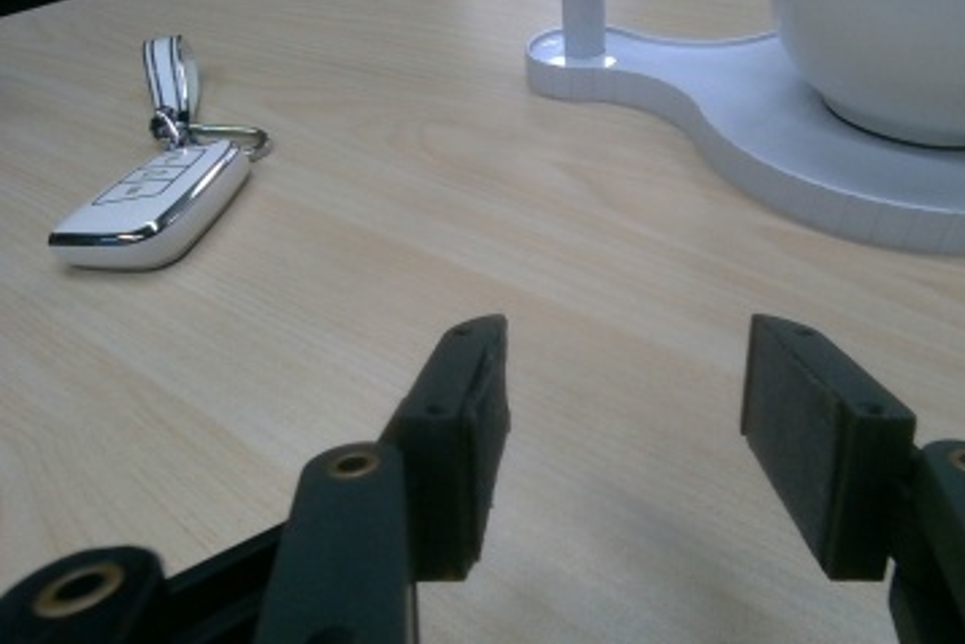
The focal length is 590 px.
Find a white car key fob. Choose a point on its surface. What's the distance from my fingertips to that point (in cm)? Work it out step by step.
Where the fingertips would meet: at (618, 353), depth ≈ 11.2 cm
White car key fob: at (136, 228), depth ≈ 19.6 cm
Forward = object depth − fingertip depth = 19.6 − 11.2 = 8.4 cm
Right of the fingertips ≈ -15.5 cm
Down from the fingertips ≈ -3.7 cm
Straight-line distance = √(forward² + right² + down²) = √(8.4² + (-15.5)² + (-3.7)²) = 18.0 cm
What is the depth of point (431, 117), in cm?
27.3
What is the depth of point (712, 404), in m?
0.151
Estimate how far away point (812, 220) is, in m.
0.200
